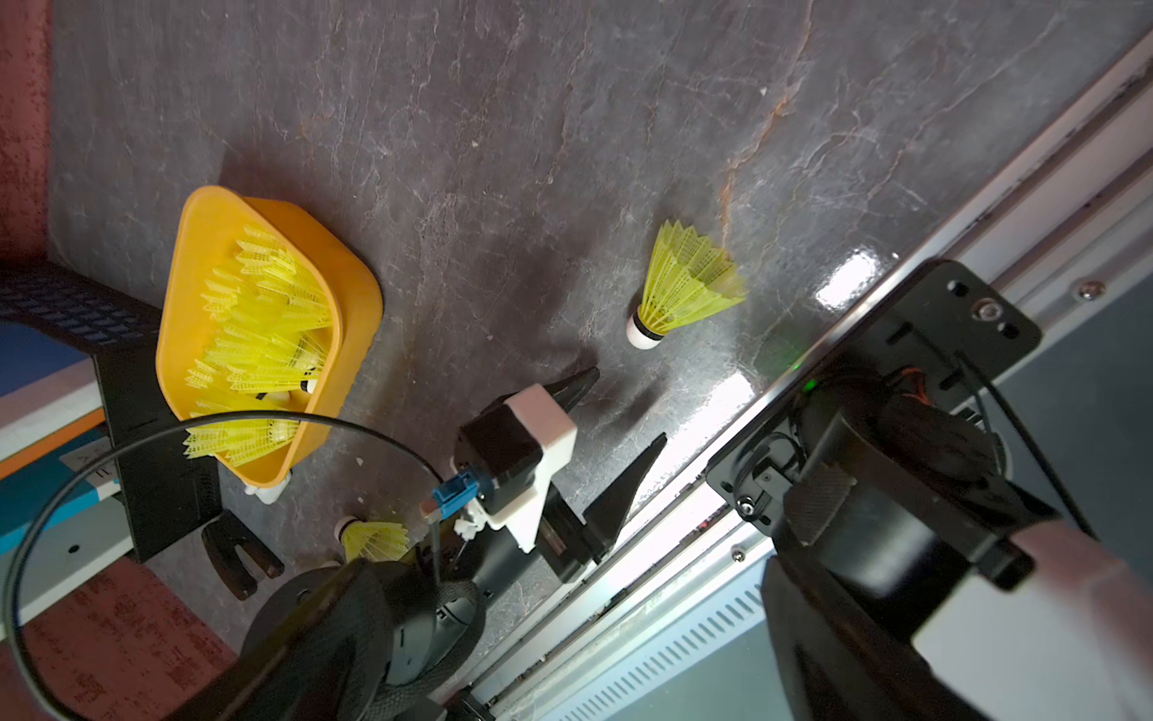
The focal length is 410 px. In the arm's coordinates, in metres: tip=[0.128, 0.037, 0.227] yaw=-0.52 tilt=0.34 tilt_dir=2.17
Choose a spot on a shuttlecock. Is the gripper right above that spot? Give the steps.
Shuttlecock: pixel (694, 283)
Where the gripper would land: (661, 340)
Error right in the picture ~ 0.018 m
Error up in the picture ~ 0.037 m
Picture right, in the arm's axes = (cos(yaw), sin(yaw)) = (cos(-0.52), sin(-0.52)) = (0.868, -0.497)
Picture up, in the arm's axes = (-sin(yaw), cos(yaw)) = (0.497, 0.868)
Move = error right * picture right + error up * picture up = 0.018 * (0.868, -0.497) + 0.037 * (0.497, 0.868) = (0.034, 0.023) m
Target = tip + move = (0.128, 0.037) + (0.034, 0.023) = (0.162, 0.060) m
Distance to move = sqrt(0.034**2 + 0.023**2) = 0.041 m
Lined up (within 0.02 m)? 0.041 >= 0.02, so no
